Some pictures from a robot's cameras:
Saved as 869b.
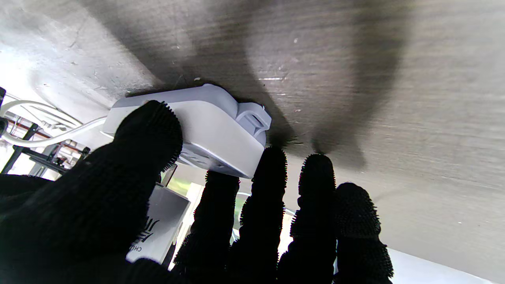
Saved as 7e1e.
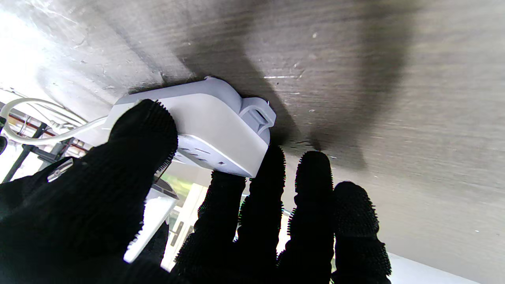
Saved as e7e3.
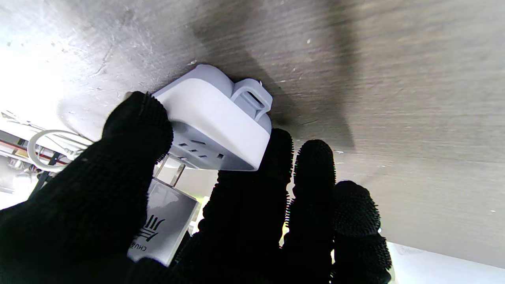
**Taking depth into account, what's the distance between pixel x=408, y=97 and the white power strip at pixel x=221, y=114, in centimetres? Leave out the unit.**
6.6

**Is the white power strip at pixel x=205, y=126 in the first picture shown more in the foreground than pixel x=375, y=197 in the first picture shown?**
Yes.

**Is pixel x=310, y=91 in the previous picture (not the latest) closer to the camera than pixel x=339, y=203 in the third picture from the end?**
Yes.

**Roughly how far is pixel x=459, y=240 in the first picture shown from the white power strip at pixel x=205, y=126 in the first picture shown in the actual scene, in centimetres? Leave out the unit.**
23.0

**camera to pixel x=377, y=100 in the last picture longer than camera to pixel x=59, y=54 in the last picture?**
No.

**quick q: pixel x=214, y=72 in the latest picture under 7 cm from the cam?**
No.

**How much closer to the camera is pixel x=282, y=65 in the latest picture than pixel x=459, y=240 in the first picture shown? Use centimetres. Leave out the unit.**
10.2

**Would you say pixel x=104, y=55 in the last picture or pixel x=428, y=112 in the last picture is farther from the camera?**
pixel x=104, y=55 in the last picture

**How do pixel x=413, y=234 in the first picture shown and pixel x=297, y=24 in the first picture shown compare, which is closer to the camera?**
pixel x=297, y=24 in the first picture shown

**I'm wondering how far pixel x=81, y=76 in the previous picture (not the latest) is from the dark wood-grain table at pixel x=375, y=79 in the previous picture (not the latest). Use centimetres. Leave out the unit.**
19.0

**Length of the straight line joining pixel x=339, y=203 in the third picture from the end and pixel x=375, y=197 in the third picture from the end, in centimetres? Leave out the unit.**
7.8

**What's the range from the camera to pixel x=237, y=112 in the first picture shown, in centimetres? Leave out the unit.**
9.9

